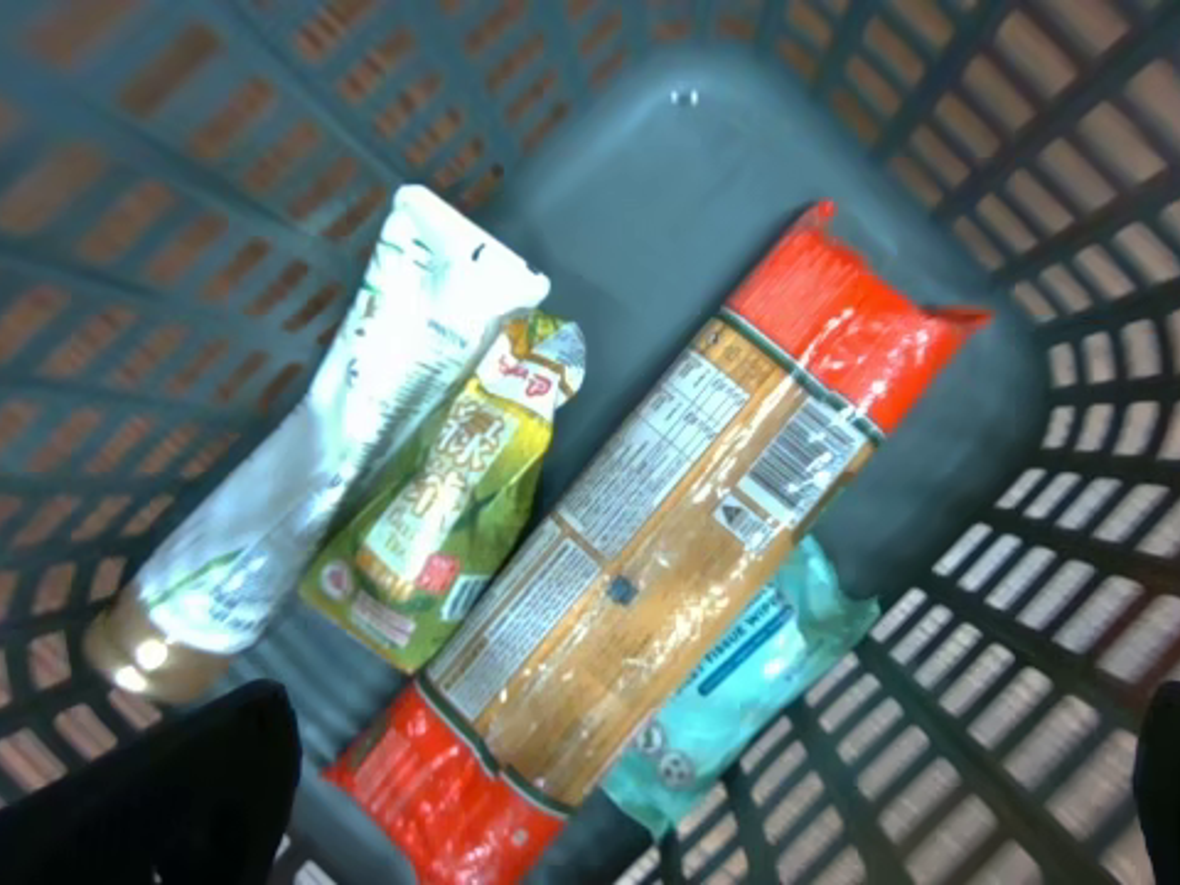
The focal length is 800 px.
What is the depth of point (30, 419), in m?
0.220
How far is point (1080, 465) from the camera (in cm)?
28.8
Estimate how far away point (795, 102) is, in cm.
32.6
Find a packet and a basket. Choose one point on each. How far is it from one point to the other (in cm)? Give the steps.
Packet: pixel (401, 569), depth ≈ 28.1 cm
Basket: pixel (1168, 500), depth ≈ 23.5 cm
Difference in the image plane ≈ 24.5 cm
Depth difference = 28.1 - 23.5 = 4.6 cm
Straight-line distance = √(difference in the image plane² + depth difference²) = √(24.5² + 4.6²) = 24.9 cm
